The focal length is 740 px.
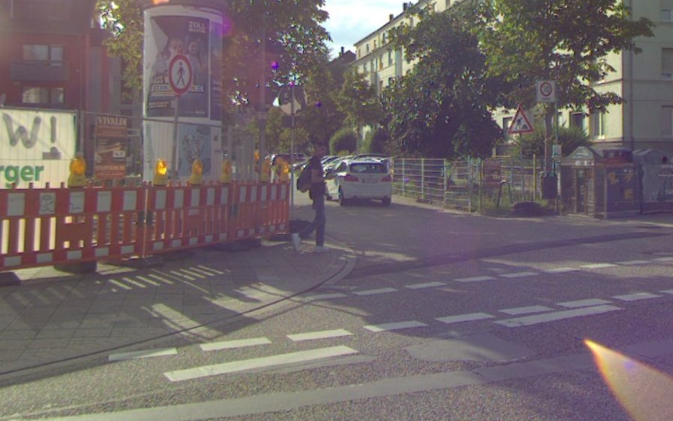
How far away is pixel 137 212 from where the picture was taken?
1023 centimetres

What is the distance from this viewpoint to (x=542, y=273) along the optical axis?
8.93m

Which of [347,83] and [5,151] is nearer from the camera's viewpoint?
[5,151]

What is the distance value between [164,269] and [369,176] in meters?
15.6

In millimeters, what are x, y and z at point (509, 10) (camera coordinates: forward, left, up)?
(20247, -4870, 5380)

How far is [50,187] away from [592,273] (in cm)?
667

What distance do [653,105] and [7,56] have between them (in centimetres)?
3994

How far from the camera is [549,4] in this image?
21061mm

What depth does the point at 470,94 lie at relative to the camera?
85.1 ft

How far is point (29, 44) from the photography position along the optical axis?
50.9m

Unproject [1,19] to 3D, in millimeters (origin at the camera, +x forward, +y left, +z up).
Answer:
(49401, 22245, 12290)

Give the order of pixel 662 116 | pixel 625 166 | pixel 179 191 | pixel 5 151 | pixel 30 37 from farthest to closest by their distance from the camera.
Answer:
pixel 30 37
pixel 662 116
pixel 625 166
pixel 179 191
pixel 5 151

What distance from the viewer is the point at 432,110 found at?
28037mm

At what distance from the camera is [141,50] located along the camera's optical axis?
12709 mm

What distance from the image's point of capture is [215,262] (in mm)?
10253

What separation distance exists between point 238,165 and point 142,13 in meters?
3.41

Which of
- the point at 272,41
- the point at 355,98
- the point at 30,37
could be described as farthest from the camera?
the point at 30,37

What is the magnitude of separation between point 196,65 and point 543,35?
11.5 m

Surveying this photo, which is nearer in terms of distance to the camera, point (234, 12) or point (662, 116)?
point (234, 12)

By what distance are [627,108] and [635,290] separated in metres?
33.6

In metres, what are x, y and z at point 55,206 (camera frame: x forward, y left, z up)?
(9.35, 3.47, 0.06)

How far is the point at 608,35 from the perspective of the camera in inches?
804
